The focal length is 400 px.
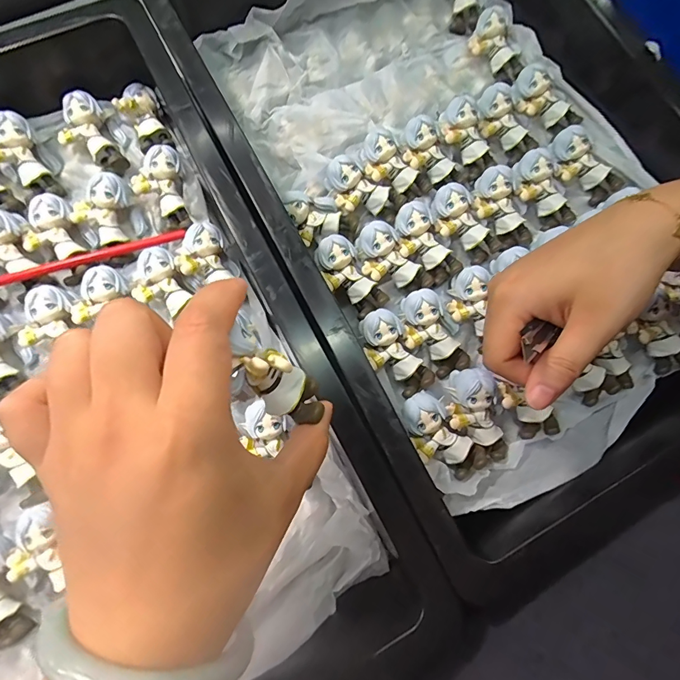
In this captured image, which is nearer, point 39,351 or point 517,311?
point 517,311

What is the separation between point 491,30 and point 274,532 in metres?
0.407

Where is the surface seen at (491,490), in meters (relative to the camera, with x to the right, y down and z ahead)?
(0.099, 0.098, 0.261)

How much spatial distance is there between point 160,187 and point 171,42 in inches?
3.64

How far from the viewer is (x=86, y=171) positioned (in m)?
0.310

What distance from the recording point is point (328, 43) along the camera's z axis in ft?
1.118

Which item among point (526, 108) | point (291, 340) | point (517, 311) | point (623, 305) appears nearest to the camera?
point (623, 305)

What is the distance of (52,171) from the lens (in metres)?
0.306

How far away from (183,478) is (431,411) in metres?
0.177

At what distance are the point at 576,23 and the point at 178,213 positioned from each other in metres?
0.336

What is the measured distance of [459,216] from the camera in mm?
302

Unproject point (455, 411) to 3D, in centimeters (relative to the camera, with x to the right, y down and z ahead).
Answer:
(7.8, 4.8, 26.8)

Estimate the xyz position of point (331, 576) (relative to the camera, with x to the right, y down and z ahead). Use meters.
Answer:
(-0.005, 0.152, 0.256)

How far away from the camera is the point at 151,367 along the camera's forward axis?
4.99 inches

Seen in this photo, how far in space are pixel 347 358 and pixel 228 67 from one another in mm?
272

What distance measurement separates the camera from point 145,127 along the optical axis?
303mm

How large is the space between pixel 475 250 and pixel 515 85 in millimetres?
151

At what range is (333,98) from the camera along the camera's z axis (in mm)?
334

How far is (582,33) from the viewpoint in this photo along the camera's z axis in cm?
31.0

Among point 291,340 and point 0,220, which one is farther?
point 0,220

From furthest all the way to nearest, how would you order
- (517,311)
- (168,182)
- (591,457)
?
(168,182) → (591,457) → (517,311)

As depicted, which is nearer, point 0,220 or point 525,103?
point 0,220

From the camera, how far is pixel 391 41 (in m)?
0.350
